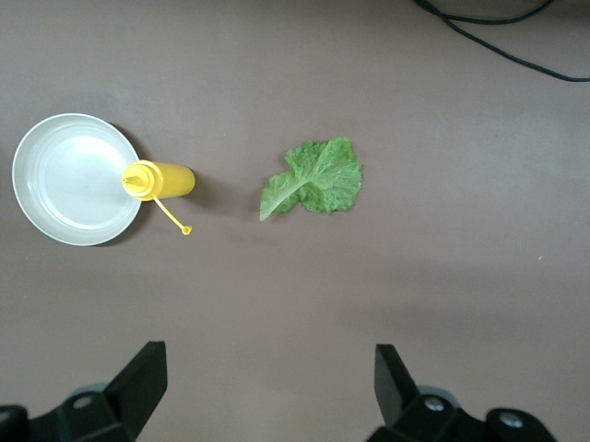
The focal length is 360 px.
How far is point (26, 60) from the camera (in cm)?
53.4
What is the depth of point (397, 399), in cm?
11.5
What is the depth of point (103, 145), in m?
0.543
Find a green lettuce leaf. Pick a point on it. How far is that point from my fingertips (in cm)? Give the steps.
Where the fingertips would meet: pixel (273, 352), depth ~ 16.4 cm
Green lettuce leaf: pixel (323, 180), depth ~ 53.3 cm
Forward = object depth - fingertip depth = 53.3 - 16.4 = 36.9 cm
Right of the fingertips ~ 4.9 cm
Down from the fingertips ~ -12.3 cm
Total distance = sqrt(forward**2 + right**2 + down**2) = sqrt(36.9**2 + 4.9**2 + (-12.3)**2) = 39.2 cm
